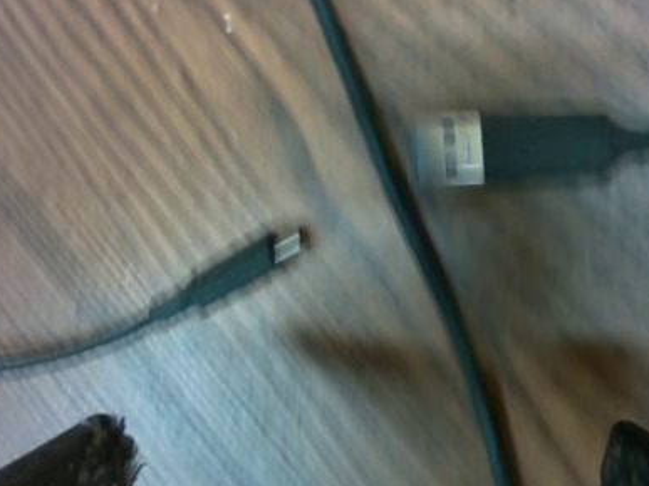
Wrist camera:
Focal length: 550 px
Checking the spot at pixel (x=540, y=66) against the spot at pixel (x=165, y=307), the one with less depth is the spot at pixel (x=540, y=66).
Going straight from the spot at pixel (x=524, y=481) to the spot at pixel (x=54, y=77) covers 15 cm.
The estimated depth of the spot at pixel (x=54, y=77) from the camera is 14 cm.
